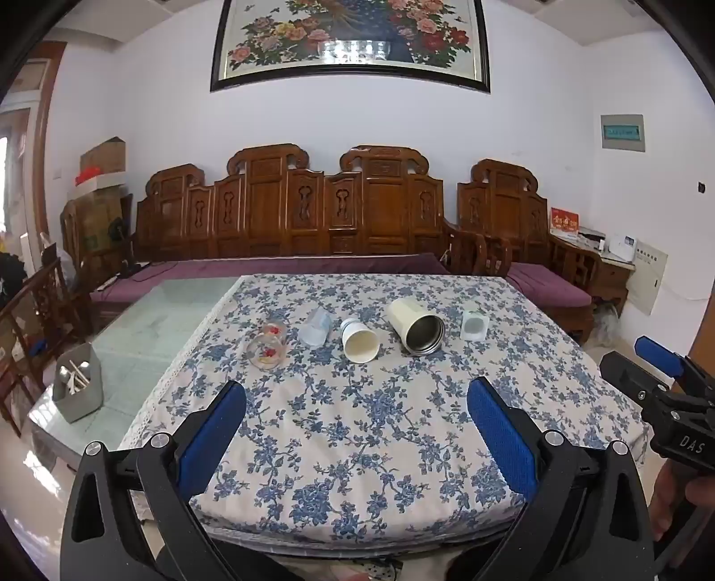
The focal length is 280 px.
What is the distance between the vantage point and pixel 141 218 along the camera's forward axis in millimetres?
1471

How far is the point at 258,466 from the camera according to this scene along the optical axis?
0.309 m

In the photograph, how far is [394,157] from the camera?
1432 millimetres

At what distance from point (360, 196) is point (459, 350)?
120.1 centimetres

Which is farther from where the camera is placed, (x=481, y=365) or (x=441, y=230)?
(x=441, y=230)

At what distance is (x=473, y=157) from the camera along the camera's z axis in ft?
4.745

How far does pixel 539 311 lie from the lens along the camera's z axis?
73.1 cm

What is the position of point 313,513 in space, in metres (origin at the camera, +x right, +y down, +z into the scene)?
(-0.052, 0.250, 0.254)

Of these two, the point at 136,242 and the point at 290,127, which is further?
the point at 136,242

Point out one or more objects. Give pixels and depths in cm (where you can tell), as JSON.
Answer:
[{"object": "flowered tablecloth", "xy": [357, 424], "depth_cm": 39.0}, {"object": "clear bluish plastic cup", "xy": [315, 330]}, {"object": "small white square cup", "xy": [473, 325], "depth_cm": 58.6}, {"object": "bare glass tabletop", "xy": [148, 330]}, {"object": "white paper cup", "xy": [358, 340], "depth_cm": 51.3}, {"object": "carved wooden sofa", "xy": [286, 209], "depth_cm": 150.8}]

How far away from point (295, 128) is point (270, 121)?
17.3cm

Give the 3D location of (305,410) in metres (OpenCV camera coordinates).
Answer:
(-0.082, 0.171, 0.414)

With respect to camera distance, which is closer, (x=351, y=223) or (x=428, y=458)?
(x=428, y=458)

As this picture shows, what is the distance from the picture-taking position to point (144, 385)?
1.354 ft

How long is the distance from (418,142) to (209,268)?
1420 mm

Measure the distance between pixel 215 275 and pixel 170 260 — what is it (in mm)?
626

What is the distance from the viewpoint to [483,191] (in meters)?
1.492

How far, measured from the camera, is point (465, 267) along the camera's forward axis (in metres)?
1.181
